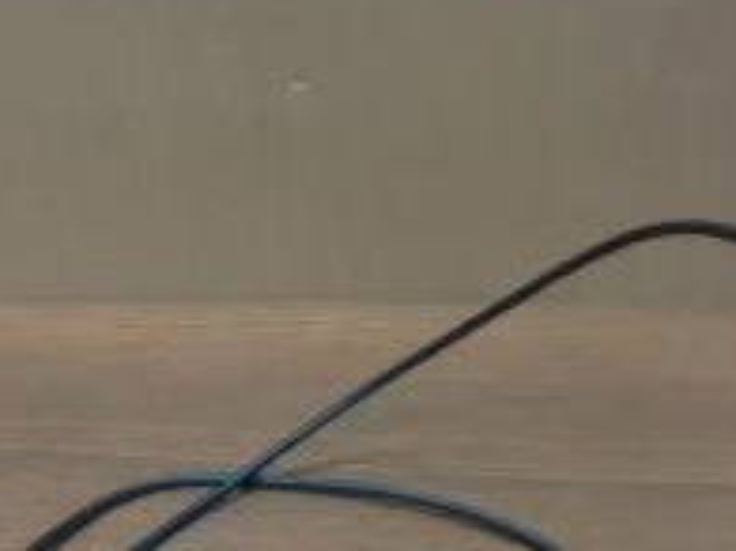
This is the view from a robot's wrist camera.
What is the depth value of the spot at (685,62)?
Somewhere near 24.2 in.
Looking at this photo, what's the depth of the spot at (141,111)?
I'd say 23.7 in.
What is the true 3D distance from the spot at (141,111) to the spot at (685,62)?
Estimated: 10.0 in.
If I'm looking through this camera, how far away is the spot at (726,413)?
Its depth is about 21.7 in.
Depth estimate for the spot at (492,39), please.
Looks like 23.7 in.
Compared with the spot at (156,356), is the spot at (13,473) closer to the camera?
Yes.
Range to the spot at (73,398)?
I'd estimate 21.0 in.
